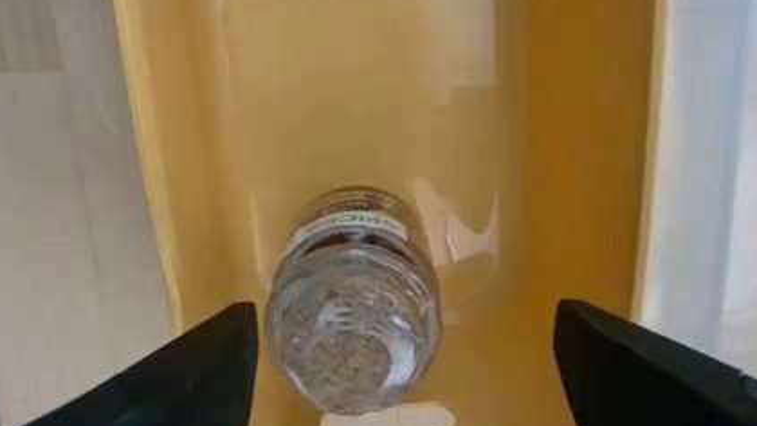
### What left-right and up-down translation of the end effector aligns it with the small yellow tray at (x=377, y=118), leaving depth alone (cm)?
0.5 centimeters left / 2.7 centimeters up

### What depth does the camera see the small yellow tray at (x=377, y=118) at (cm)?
approximately 16.4 centimeters

